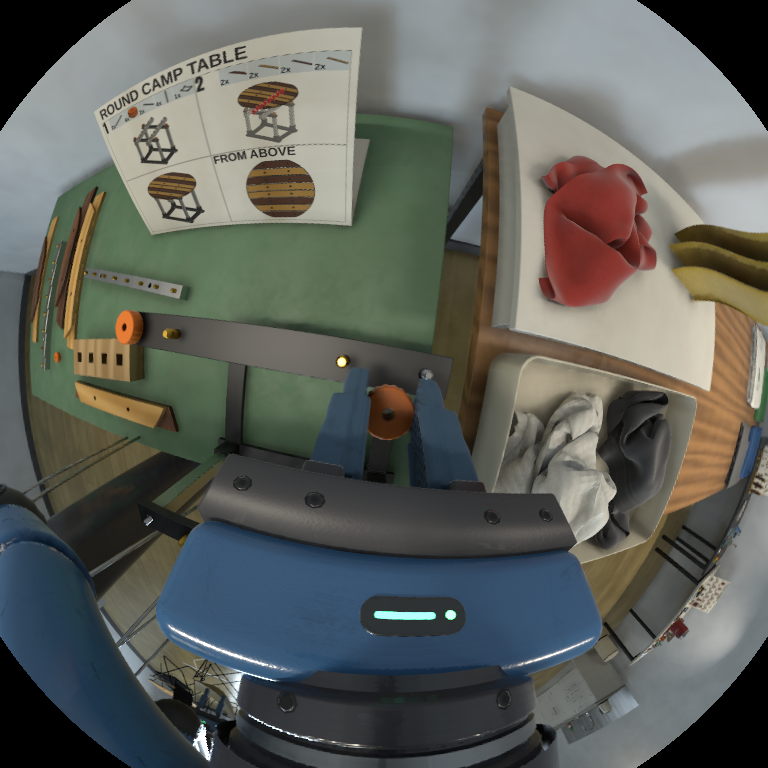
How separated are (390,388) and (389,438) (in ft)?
0.089

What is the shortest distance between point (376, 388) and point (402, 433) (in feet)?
0.091

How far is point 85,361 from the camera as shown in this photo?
0.349m

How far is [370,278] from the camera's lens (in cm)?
40.0

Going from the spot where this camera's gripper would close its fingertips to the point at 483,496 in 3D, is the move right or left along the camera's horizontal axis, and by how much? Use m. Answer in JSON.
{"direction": "right", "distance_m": 0.023}

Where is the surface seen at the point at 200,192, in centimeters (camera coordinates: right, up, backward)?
(-29.3, 30.6, -29.8)

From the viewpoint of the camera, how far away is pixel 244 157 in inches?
10.11

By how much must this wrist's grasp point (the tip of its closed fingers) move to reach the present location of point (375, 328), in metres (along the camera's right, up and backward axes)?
(-0.016, 0.090, -0.257)

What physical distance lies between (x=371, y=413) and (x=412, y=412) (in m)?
0.022

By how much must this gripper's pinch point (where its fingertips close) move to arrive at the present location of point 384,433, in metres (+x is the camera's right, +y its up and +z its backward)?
(-0.003, -0.020, 0.007)

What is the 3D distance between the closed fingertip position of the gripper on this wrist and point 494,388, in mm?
207

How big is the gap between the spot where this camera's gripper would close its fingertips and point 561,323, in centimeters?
22.0

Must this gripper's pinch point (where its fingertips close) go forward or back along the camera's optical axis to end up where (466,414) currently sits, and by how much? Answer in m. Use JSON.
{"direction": "forward", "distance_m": 0.198}

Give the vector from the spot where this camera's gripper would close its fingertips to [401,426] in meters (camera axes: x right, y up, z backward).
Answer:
(0.006, -0.016, 0.007)

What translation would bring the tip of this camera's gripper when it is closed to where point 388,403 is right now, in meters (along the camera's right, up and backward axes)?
(-0.001, -0.004, 0.009)

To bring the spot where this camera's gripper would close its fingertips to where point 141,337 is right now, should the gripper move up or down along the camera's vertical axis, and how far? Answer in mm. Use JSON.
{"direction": "up", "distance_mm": 47}

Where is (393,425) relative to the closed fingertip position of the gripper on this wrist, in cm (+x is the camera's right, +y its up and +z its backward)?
(0.2, -1.6, 0.8)

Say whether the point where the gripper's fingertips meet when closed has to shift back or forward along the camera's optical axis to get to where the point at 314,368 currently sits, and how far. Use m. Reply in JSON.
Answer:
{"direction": "forward", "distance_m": 0.030}

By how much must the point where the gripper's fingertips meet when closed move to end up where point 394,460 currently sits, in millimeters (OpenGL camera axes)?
(14, -119, -288)

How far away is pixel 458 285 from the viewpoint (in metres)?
1.102
